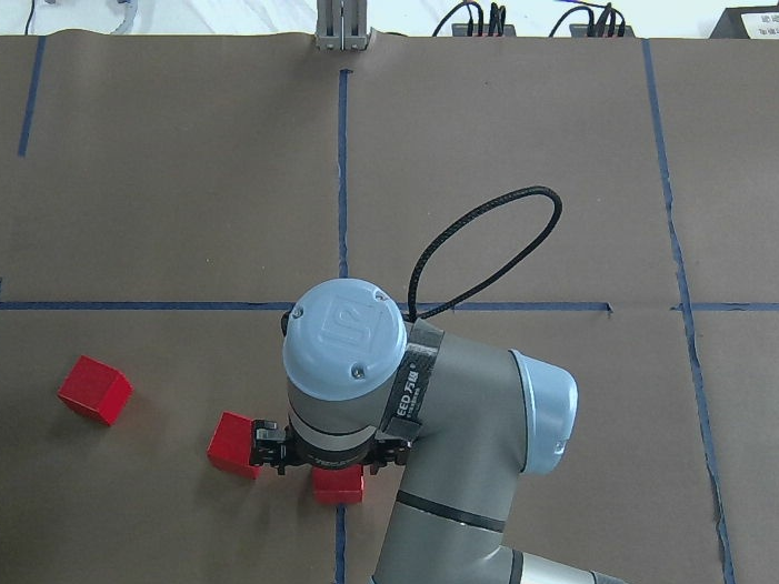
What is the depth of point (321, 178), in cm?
96.2
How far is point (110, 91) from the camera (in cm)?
100.7
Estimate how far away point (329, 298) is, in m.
0.485
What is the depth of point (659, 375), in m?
0.867
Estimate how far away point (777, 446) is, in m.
0.841
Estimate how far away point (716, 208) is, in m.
0.946
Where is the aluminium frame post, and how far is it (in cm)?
(340, 24), 99.0 cm
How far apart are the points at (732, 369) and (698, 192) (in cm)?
23.9
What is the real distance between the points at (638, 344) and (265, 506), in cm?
45.8
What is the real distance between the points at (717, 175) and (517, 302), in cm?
32.0
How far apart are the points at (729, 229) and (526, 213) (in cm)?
24.5
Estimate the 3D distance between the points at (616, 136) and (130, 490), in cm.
73.0
